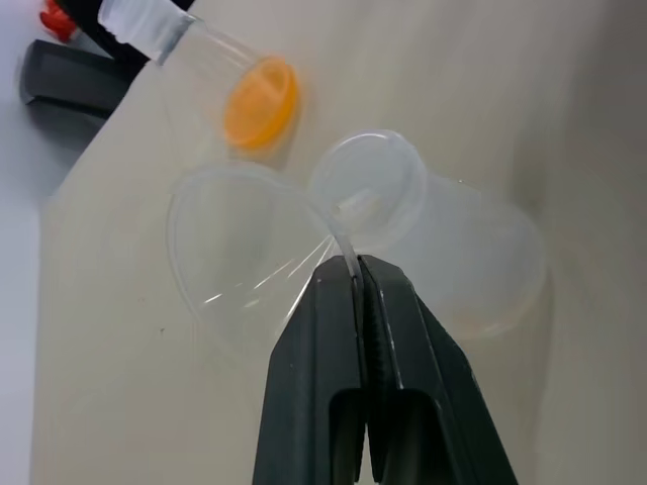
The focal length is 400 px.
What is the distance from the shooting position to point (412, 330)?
0.215 feet

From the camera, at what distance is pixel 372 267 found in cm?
8.1

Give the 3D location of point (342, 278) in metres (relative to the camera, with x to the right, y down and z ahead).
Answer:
(0.004, 0.007, 0.077)

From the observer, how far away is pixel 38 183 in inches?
34.09

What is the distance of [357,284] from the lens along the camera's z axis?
79 millimetres

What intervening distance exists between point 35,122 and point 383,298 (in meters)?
1.135

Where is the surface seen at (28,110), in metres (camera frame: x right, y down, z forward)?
(-0.694, -0.315, 0.927)

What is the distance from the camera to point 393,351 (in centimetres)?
6.3

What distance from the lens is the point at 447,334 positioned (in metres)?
0.067

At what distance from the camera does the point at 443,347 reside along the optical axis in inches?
2.56

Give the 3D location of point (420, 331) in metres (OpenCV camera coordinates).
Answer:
(0.016, 0.015, 0.066)

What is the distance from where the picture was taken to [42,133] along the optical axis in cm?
92.4

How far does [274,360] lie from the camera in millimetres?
64
